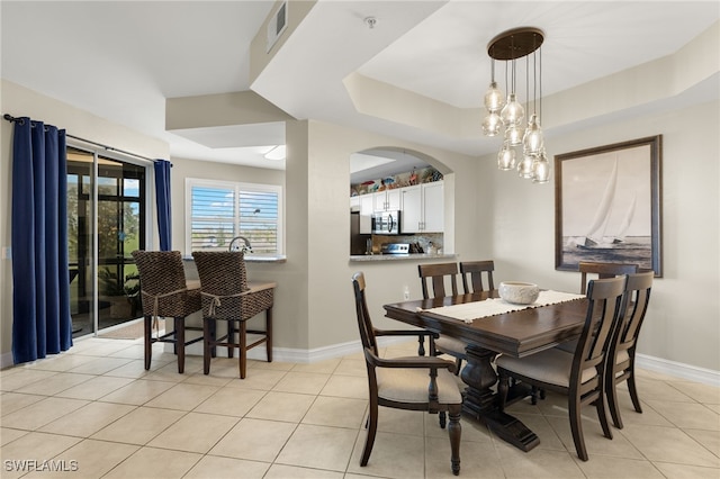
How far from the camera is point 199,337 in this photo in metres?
3.36

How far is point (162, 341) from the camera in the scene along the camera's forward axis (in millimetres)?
3051

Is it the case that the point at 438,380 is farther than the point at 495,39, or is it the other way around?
the point at 495,39

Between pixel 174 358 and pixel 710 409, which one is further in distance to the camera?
pixel 174 358

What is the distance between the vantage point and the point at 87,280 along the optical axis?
13.3 feet

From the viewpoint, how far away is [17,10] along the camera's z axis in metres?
2.13

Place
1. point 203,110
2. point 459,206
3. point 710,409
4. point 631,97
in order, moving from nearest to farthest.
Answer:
point 710,409
point 631,97
point 203,110
point 459,206

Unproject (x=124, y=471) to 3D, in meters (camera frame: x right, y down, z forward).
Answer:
(-1.18, 1.16, 1.70)

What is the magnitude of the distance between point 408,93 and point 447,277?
2325 mm

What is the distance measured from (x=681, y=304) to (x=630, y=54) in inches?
82.9

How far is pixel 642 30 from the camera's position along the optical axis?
2.32 meters

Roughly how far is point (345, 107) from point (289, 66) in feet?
2.55

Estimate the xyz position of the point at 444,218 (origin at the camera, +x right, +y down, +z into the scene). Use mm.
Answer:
(1129, -277, 4500)

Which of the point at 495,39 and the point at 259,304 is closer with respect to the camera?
the point at 495,39

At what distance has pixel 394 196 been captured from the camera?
589 cm

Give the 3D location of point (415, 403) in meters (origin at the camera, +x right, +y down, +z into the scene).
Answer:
(0.27, 0.80, 1.66)

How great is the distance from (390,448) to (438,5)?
230cm

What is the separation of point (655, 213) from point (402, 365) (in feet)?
9.58

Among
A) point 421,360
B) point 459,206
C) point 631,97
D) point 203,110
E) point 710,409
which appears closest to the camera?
point 421,360

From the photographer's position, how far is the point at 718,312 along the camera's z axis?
2.71m

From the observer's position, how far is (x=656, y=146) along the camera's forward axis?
299 centimetres

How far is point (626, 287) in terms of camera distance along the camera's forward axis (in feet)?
6.02

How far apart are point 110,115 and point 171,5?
8.19ft
